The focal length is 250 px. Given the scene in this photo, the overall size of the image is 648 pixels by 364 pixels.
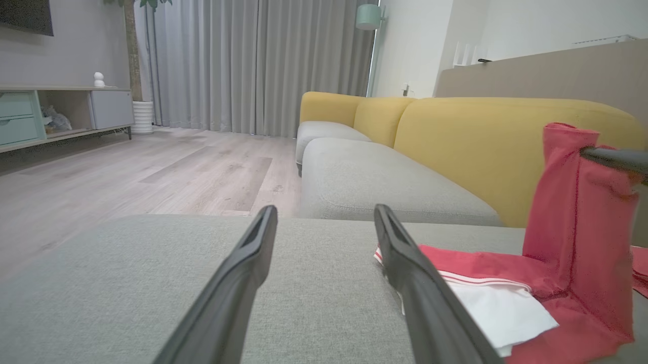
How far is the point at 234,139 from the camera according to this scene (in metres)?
3.051

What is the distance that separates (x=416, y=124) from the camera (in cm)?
138.8

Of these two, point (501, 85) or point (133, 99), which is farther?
point (133, 99)

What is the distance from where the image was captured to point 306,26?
3209 mm

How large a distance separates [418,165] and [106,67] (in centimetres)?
320.6

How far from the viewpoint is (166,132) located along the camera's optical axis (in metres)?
3.062

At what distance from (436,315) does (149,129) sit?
354.0 centimetres

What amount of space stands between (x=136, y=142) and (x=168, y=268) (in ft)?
9.046

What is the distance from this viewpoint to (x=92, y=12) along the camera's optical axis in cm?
217.7

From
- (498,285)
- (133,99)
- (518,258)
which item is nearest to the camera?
(498,285)

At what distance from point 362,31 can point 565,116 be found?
3.327 m

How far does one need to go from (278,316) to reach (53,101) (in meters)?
2.859

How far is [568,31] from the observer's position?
1104 millimetres

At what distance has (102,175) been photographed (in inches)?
59.44

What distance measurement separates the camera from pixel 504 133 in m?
0.778

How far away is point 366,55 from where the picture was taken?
3393 millimetres

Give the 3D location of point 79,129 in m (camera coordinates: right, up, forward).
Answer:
(-2.003, 0.515, 1.929)

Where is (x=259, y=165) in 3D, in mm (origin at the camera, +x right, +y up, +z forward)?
(-544, 229, 2086)

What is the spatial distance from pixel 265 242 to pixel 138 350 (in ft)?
0.671

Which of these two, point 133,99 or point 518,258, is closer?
point 518,258

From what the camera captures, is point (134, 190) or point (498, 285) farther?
point (134, 190)

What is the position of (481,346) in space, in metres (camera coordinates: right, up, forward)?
(0.034, -0.033, 0.052)

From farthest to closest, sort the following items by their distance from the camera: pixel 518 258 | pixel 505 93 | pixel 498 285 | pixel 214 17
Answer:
pixel 214 17
pixel 505 93
pixel 518 258
pixel 498 285
